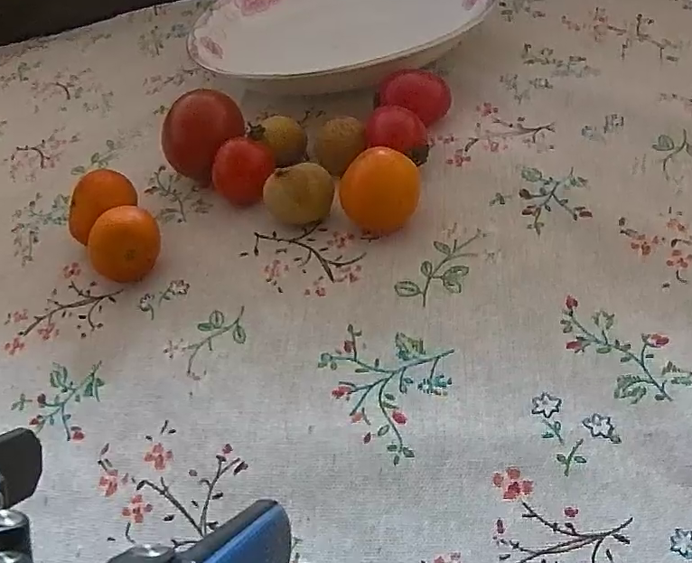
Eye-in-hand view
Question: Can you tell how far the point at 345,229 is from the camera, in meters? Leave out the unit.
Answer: 0.283

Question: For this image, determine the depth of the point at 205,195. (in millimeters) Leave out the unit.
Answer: 321

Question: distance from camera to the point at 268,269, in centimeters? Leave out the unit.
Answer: 27.6

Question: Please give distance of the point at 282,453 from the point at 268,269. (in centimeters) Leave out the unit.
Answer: 8.7

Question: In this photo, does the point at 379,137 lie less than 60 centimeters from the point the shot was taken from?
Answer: Yes.

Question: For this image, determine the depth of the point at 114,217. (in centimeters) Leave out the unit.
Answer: 27.3

